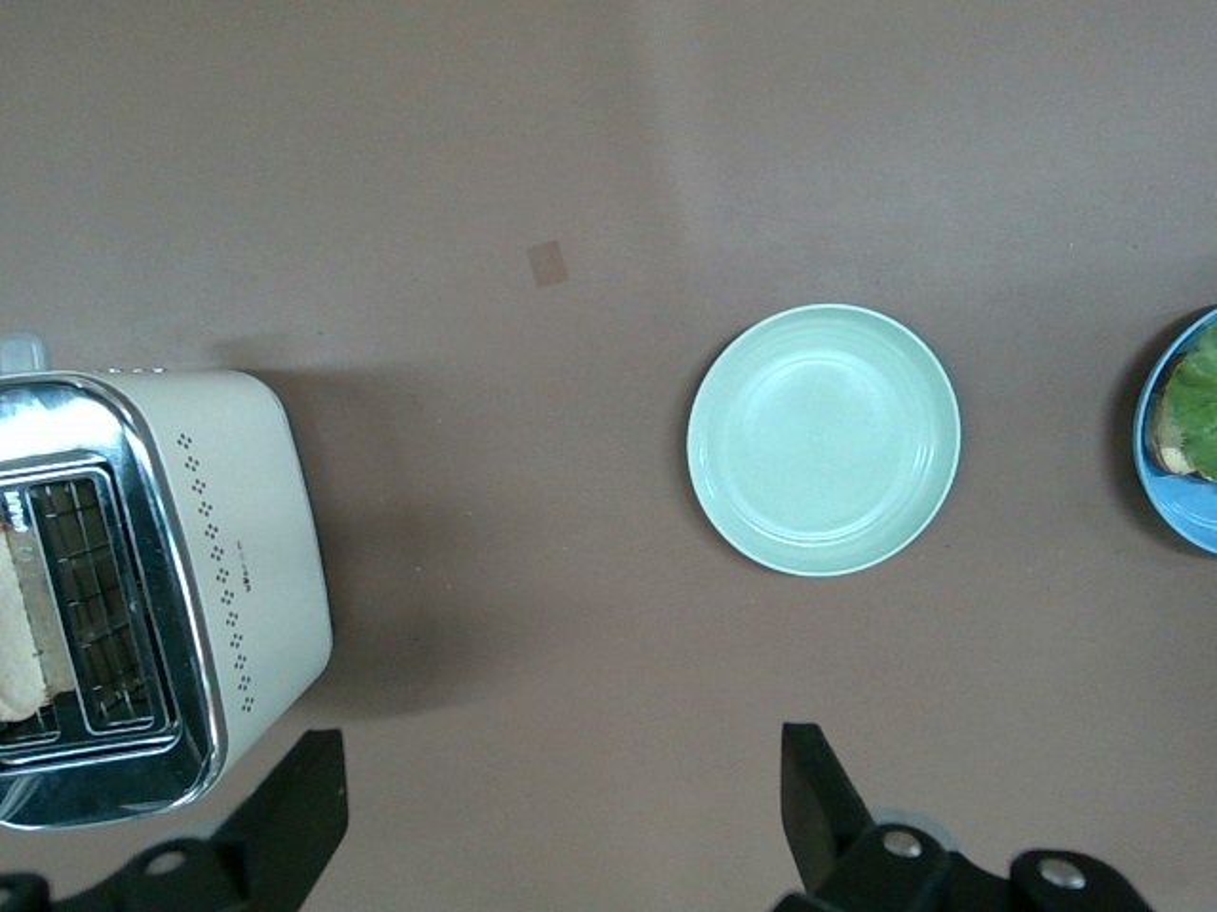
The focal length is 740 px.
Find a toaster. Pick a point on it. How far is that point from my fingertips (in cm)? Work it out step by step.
Where the fingertips would meet: at (568, 742), depth: about 16.4 cm
Toaster: at (231, 551), depth: about 43.4 cm
Forward = object depth - fingertip depth = 43.4 - 16.4 = 27.0 cm
Right of the fingertips: about -21.7 cm
Down from the fingertips: about -1.0 cm
Straight-line distance = sqrt(forward^2 + right^2 + down^2) = sqrt(27.0^2 + (-21.7)^2 + (-1.0)^2) = 34.7 cm
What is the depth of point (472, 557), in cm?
57.2
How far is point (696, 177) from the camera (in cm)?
53.3
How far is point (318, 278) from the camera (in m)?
0.543
